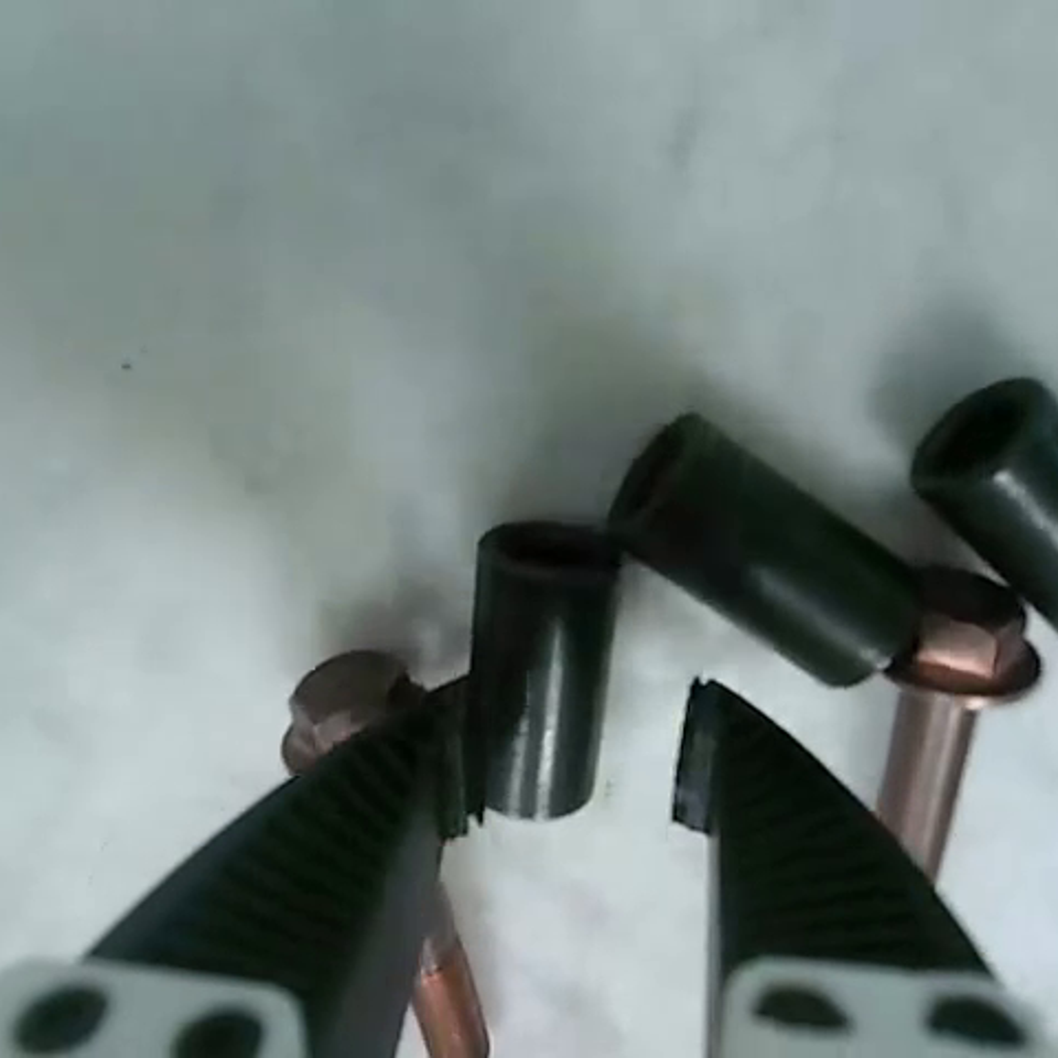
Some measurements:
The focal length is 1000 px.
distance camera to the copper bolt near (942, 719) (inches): 5
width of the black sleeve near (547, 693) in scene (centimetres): 2
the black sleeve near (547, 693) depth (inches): 5
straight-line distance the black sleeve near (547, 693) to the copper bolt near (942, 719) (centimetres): 6
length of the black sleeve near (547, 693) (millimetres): 40
